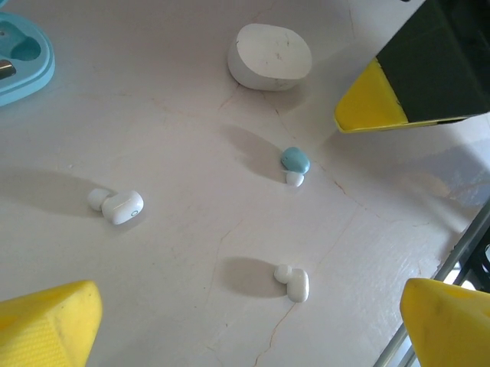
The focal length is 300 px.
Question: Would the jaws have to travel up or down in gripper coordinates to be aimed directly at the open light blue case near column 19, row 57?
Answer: In the gripper frame, the vertical direction toward the open light blue case near column 19, row 57 is up.

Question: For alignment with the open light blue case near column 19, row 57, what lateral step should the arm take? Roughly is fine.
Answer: With respect to the gripper tips, the lateral displacement of the open light blue case near column 19, row 57 is 12 centimeters to the left.

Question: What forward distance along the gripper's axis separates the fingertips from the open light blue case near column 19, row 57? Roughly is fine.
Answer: The open light blue case near column 19, row 57 lies ahead of the gripper tips, along the gripper axis, by 9 centimeters.

